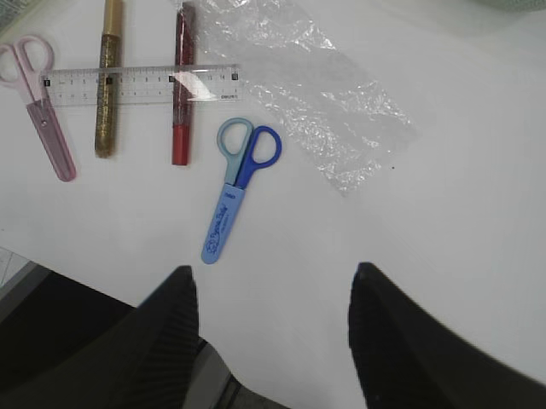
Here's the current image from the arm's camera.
[INFO] the blue scissors located at 243,170 forward distance from tips along the approach axis: 218 mm.
[INFO] lateral gap from the gripper to the blue scissors located at 243,170: 18 mm left.
